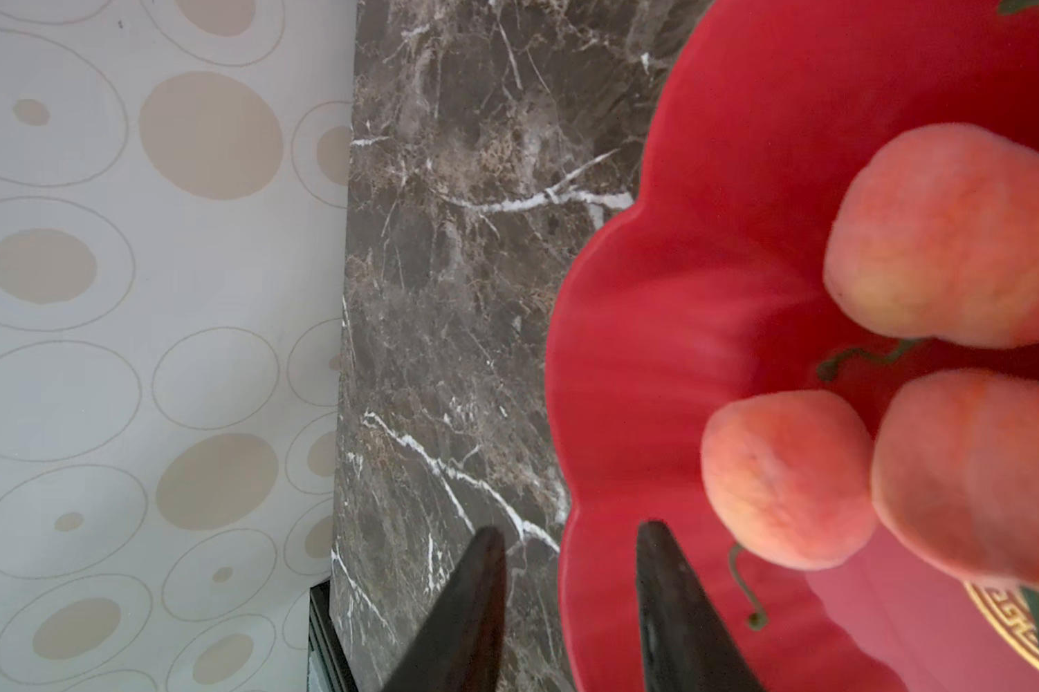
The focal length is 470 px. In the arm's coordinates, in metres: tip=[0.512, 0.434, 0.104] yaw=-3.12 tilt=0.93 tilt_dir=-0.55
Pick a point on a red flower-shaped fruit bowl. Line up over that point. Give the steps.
Red flower-shaped fruit bowl: at (735, 86)
Where the gripper would land: (693, 489)
Gap right in the picture ≈ 0.013 m
Gap up in the picture ≈ 0.094 m
Picture right, in the arm's axes = (cos(yaw), sin(yaw)) = (cos(-3.12), sin(-3.12)) = (-1.000, -0.022)
Picture up, in the arm's axes = (-sin(yaw), cos(yaw)) = (0.022, -1.000)
Move = gap right × picture right + gap up × picture up = 0.013 × (-1.000, -0.022) + 0.094 × (0.022, -1.000) = (-0.011, -0.094) m
Target = tip + move = (0.512, 0.434) + (-0.011, -0.094) = (0.501, 0.340) m
Length of the move = √((-0.011)² + (-0.094)²) = 0.095 m
Lined up before moving (within 0.02 m)? 0.095 ≥ 0.02, so no
